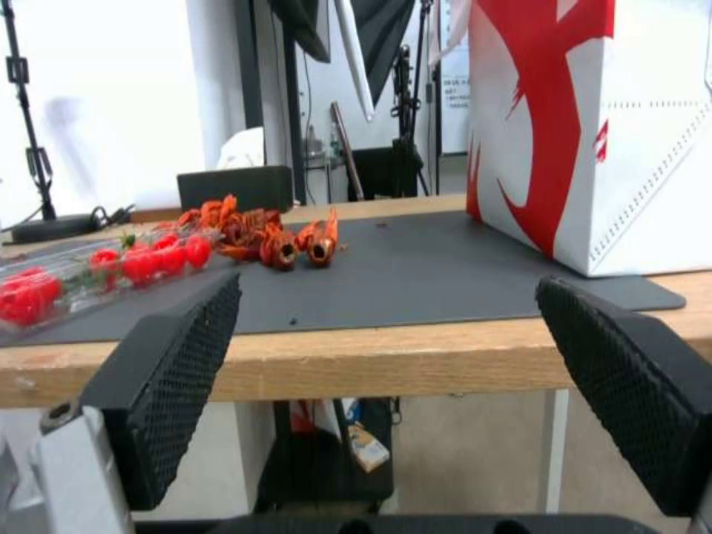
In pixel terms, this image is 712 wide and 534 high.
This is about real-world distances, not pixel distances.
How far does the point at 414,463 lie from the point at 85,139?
1233 mm

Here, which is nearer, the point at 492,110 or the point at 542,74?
the point at 542,74

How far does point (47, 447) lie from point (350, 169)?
2663mm

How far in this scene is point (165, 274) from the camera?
367 millimetres

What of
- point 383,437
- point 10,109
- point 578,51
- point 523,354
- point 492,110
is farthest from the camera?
point 383,437

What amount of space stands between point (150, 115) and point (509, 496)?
1299 mm

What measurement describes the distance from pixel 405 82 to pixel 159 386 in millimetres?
2091

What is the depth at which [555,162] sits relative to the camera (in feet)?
0.998

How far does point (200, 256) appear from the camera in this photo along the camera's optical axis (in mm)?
390

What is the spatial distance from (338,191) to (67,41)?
5.803 ft

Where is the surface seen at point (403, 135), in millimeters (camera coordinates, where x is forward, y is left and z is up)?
(2082, -262, 582)

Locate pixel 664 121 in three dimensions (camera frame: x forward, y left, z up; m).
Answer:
(0.264, -0.227, 0.082)

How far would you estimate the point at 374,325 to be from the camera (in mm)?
244

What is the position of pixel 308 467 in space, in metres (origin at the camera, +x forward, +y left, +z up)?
(1.189, 0.162, -0.493)

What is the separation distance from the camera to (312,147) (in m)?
1.948

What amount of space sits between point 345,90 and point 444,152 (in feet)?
2.738

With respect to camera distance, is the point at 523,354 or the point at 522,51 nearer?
the point at 523,354

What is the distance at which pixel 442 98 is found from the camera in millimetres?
2470

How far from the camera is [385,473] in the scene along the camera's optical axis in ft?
3.781

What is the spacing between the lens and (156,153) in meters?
0.843

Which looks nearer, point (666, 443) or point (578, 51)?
point (666, 443)

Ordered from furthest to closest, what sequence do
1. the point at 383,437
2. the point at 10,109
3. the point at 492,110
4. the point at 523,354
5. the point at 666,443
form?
the point at 383,437 → the point at 10,109 → the point at 492,110 → the point at 523,354 → the point at 666,443

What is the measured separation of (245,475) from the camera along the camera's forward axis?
1068mm
